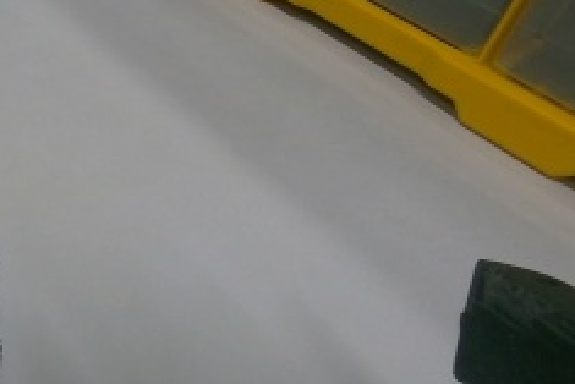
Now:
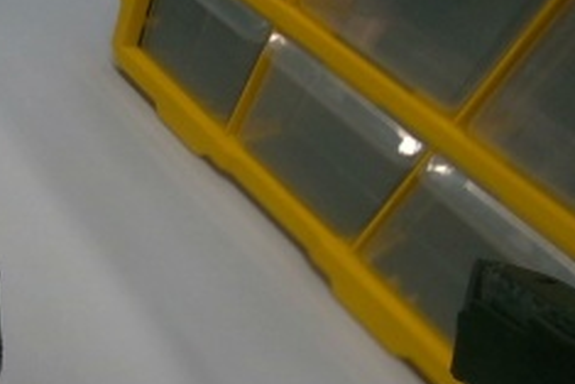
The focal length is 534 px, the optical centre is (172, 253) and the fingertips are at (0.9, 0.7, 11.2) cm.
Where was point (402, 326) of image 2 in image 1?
[567, 134]
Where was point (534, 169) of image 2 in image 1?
out of view
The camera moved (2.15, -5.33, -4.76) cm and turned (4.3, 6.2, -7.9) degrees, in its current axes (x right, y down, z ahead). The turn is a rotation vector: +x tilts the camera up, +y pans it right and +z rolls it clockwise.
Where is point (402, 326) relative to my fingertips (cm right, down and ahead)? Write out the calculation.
Same point in image 1: (567, 134)
Lens distortion: small
Without the rotation = (567, 134) rotated by (-4.3, -6.2, 7.9) degrees = (489, 229)
Disparity in y = 229 − 326 = -97 px
Pixels from centre = 229 − 253 = -24 px
Depth = (focal length × move down − pixels from centre × move ahead) ÷ disparity = (534 × (-5.33) − (-24) × (-4.76)) ÷ (-97) = (-2846.22 − 114.24) ÷ (-97) = -2960.46 ÷ (-97) = 30.5 cm
Right of the camera = (x − centre x) × depth ÷ focal length = (402 − 172) × 30.5 ÷ 534 = 13.1 cm
Down from the camera = (y − centre y) × depth ÷ focal length = (326 − 253) × 30.5 ÷ 534 = 4.2 cm
From the fingertips = (right, down, depth) − fingertips = (13.1, 4.2, 30.5) − (0.9, 0.7, 11.2) = (12.2, 3.5, 19.3) cm
Between the fingers? no
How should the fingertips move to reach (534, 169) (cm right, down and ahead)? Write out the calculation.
Same point in image 1: out of view, so can't triangulate
Estimated depth ≈ 24.4 cm
Right of the camera ≈ 16.7 cm
Down from the camera ≈ -3.9 cm
From the fingertips = (right, down, depth) − fingertips = (16.7, -3.9, 24.4) − (0.9, 0.7, 11.2) = (15.8, -4.6, 13.2) cm
Between the fingers? no
